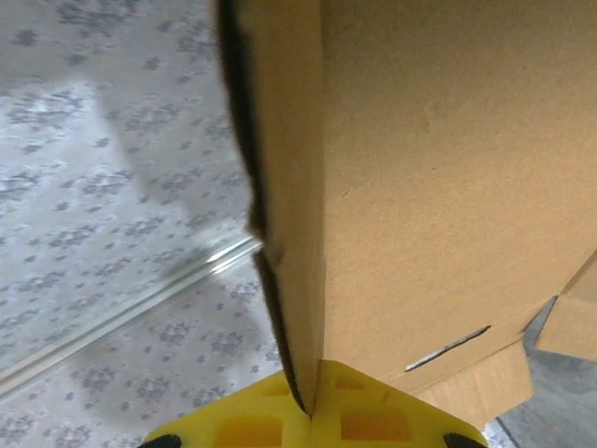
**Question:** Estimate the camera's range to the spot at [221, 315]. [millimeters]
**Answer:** about 701 mm

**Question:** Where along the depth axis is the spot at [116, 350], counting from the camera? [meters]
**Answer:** about 0.676 m

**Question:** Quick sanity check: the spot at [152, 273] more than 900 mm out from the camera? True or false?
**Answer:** false

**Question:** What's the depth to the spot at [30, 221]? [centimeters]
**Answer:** about 39.9 cm

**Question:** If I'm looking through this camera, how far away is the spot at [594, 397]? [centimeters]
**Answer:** about 40.0 cm

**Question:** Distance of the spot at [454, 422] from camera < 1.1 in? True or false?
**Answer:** false

